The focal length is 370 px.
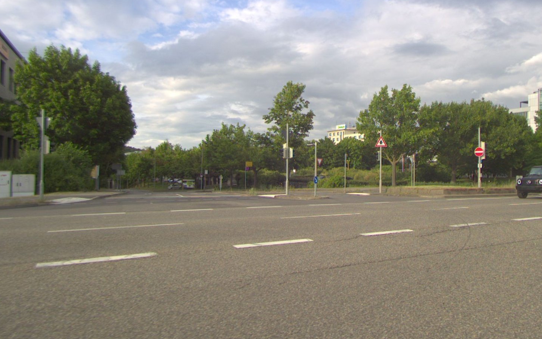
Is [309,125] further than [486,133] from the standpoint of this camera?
Yes

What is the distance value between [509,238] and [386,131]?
101 feet

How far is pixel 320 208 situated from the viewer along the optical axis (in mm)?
13024

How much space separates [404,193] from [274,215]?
1327 centimetres

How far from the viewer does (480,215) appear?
10.8 metres

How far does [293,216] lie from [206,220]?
256 centimetres

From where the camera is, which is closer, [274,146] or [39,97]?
[39,97]

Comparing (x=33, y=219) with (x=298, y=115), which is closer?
(x=33, y=219)

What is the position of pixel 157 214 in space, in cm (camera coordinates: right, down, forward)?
(-331, 128, 1123)

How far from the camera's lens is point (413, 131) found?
124 feet

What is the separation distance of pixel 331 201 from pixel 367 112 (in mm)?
25088

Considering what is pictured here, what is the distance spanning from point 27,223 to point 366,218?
28.1ft

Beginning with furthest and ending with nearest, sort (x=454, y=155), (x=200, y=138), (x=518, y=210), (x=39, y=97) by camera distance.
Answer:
(x=200, y=138) → (x=454, y=155) → (x=39, y=97) → (x=518, y=210)

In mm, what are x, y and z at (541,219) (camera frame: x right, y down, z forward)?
(7615, 1344, 9886)

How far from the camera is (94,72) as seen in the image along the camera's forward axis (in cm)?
3406

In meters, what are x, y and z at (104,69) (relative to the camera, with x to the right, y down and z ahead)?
(-16.60, -9.70, 37.94)

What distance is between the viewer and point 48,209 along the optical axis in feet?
43.8

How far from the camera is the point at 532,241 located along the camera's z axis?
689 centimetres

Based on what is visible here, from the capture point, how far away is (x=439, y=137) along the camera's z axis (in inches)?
1596

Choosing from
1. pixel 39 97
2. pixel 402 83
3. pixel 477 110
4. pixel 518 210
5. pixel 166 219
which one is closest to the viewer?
pixel 166 219

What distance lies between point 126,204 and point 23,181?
14221mm

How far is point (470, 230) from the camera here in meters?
8.08

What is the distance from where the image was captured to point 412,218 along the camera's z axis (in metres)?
10.3
